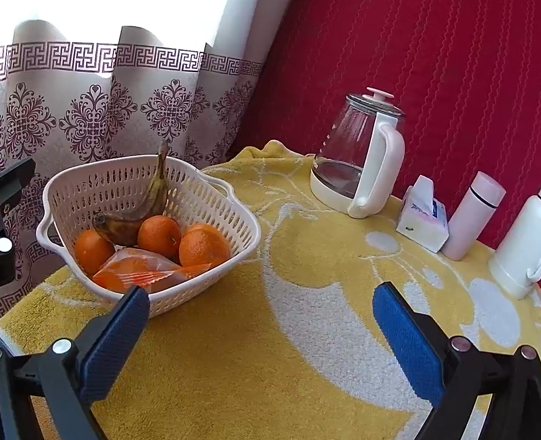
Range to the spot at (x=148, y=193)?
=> 26.8 centimeters, roughly.
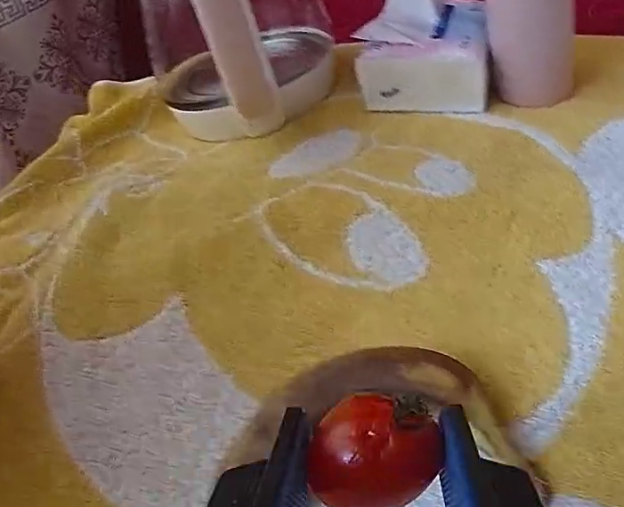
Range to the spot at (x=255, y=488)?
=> 9.1 centimeters, roughly.
